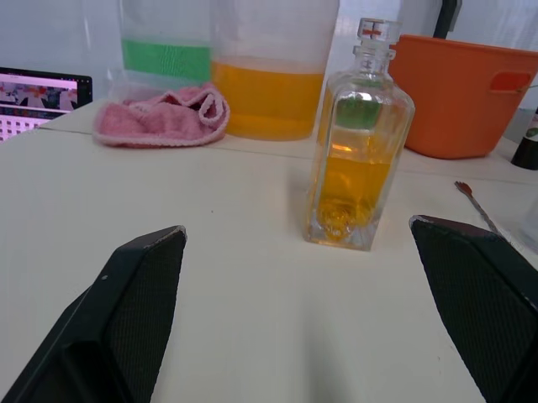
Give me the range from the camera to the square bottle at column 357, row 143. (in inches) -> 8.9
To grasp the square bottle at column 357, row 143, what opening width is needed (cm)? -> 5.9
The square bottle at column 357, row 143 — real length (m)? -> 0.161
